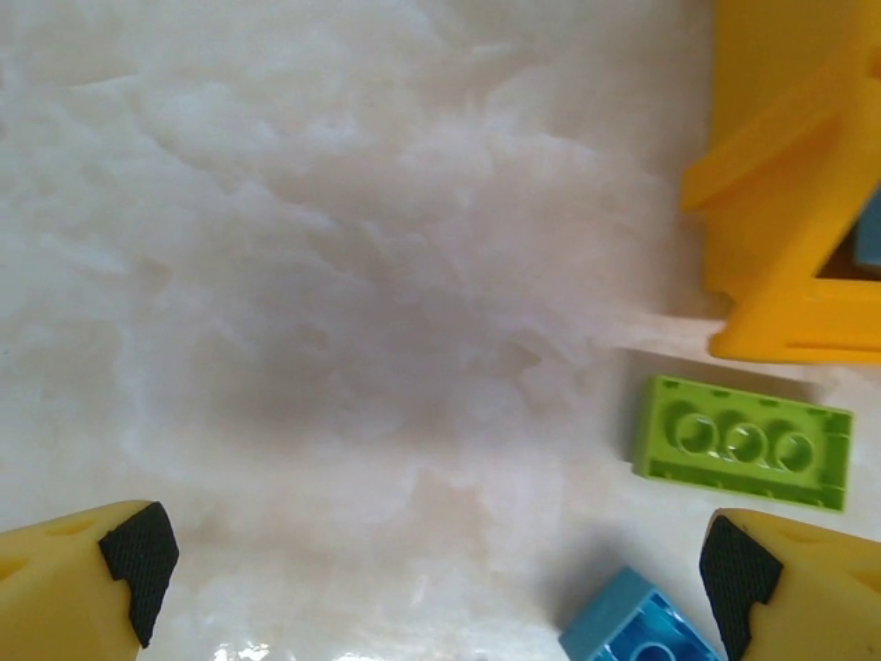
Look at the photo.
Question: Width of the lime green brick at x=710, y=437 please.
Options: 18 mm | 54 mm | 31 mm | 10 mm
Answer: 31 mm

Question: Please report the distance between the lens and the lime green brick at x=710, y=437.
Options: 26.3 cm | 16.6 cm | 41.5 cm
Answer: 16.6 cm

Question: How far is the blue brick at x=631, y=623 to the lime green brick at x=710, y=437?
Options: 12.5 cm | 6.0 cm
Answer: 6.0 cm

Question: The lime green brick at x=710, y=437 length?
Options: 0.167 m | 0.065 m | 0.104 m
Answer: 0.065 m

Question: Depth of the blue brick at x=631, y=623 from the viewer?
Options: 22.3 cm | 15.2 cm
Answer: 15.2 cm

